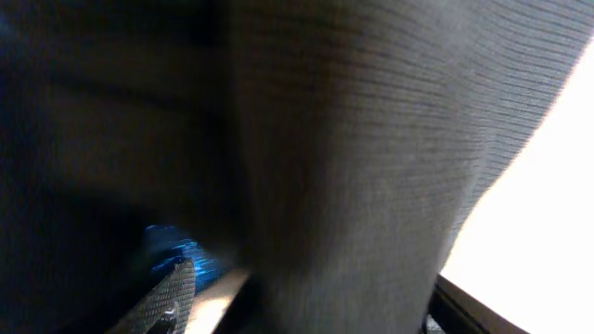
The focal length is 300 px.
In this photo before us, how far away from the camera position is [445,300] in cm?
7.1

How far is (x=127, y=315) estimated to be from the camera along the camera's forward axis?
0.06m

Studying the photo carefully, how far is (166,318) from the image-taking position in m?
0.08

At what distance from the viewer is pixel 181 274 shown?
0.293 feet

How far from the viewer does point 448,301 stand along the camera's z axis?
70 mm

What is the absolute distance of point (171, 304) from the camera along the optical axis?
3.23 inches
